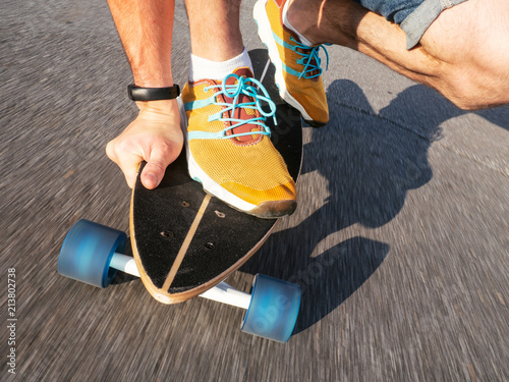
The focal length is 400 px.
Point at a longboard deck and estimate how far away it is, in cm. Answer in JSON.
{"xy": [201, 222], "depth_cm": 43.4}
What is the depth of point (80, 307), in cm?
40.5
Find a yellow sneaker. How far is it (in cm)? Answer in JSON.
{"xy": [236, 146], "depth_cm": 47.2}
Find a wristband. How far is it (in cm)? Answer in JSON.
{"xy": [153, 93], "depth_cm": 47.0}
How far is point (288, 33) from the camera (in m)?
0.656
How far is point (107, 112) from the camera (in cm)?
66.1
